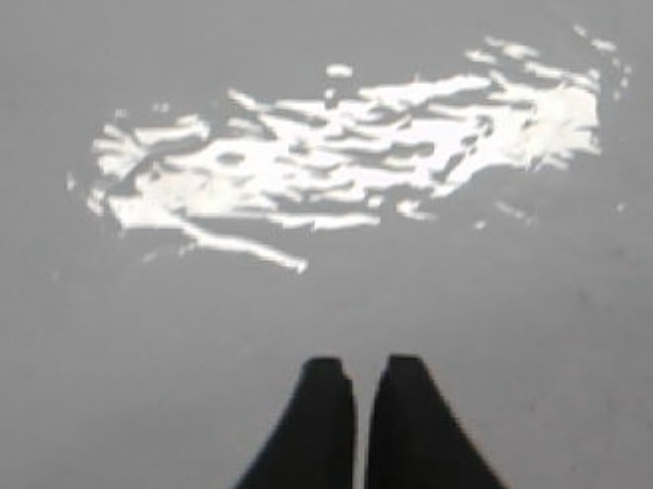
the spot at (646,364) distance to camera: 0.221 m
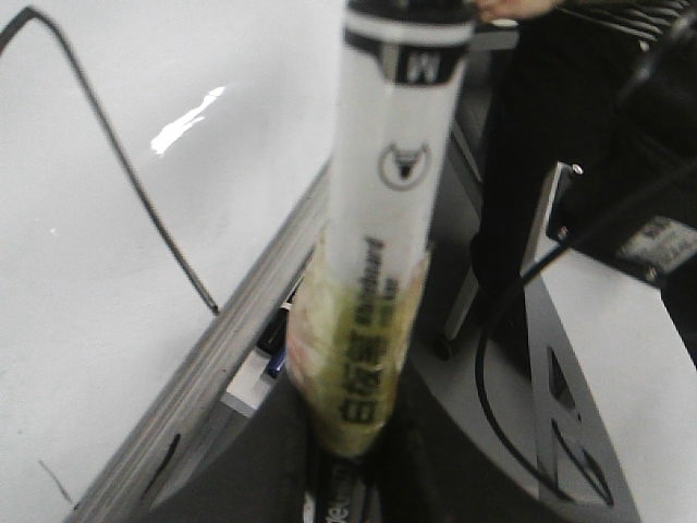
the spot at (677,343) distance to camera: 0.419 m
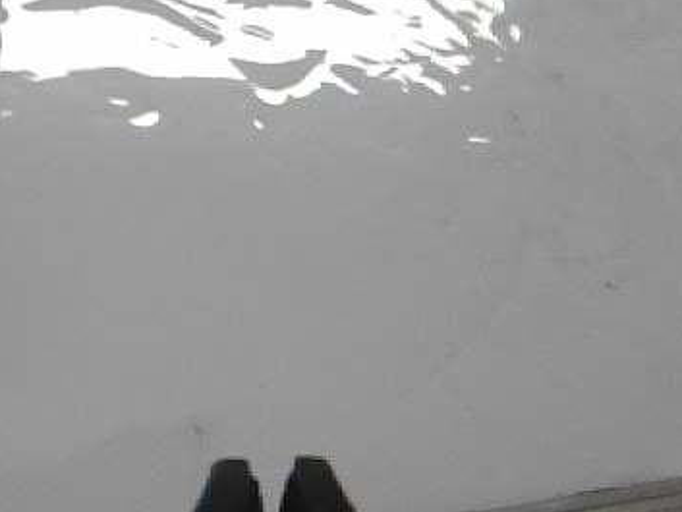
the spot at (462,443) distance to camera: 0.183 m
